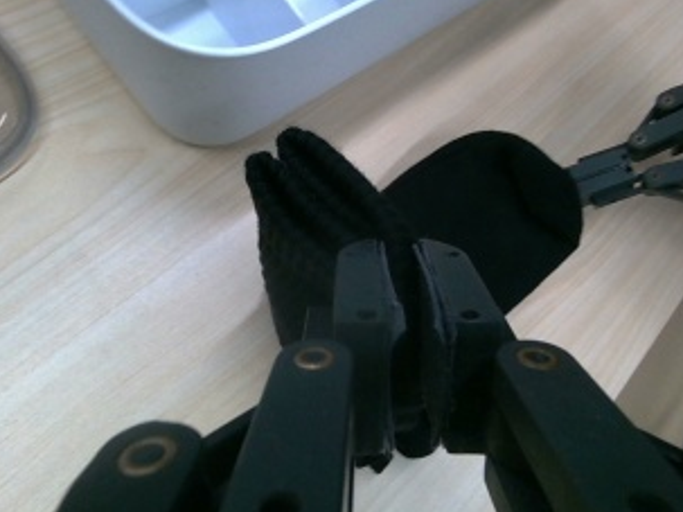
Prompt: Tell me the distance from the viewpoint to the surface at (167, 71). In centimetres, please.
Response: 15.4

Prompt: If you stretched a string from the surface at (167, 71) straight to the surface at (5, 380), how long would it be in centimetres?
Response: 12.4

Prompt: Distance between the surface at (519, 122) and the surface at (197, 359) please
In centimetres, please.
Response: 21.1

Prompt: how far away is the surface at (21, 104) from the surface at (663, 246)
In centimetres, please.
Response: 33.5

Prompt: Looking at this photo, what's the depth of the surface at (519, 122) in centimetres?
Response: 27.4

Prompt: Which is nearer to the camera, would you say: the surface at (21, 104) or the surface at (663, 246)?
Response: surface at (21, 104)

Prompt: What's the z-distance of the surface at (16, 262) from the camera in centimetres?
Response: 18.6

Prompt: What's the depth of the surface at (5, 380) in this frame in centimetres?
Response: 17.7

